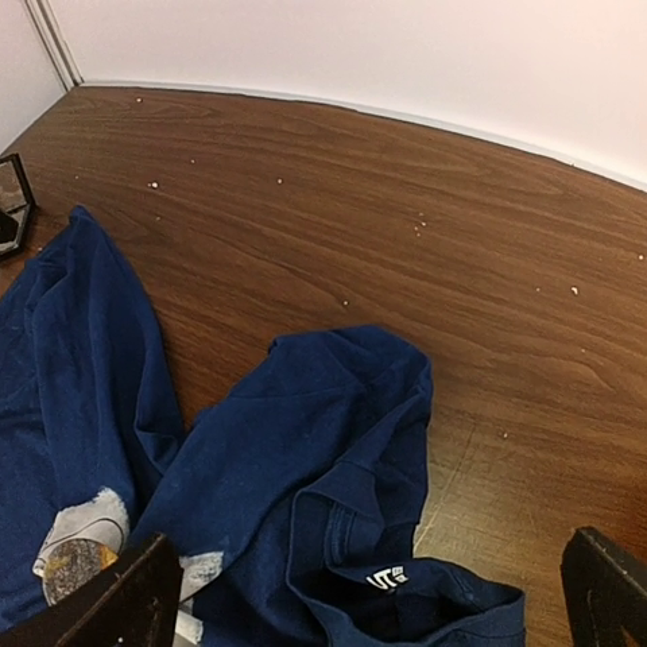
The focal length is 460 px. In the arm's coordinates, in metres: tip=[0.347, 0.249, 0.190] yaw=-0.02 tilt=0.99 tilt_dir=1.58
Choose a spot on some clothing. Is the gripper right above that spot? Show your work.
Clothing: pixel (294, 481)
Going straight down, the gripper lands at: (386, 576)
Error right in the image ≈ -0.047 m
Error up in the image ≈ 0.049 m
Image right, in the arm's axes = (cos(yaw), sin(yaw)) = (cos(-0.02), sin(-0.02)) = (1.000, -0.020)
Image up, in the arm's axes = (-sin(yaw), cos(yaw)) = (0.020, 1.000)
Move = error right × image right + error up × image up = -0.047 × (1.000, -0.020) + 0.049 × (0.020, 1.000) = (-0.046, 0.050) m
Target = tip + move = (0.347, 0.249) + (-0.046, 0.050) = (0.301, 0.299) m
Length of the move = √((-0.046)² + 0.050²) = 0.068 m
Lined up (within 0.02 m)? 0.068 ≥ 0.02, so no
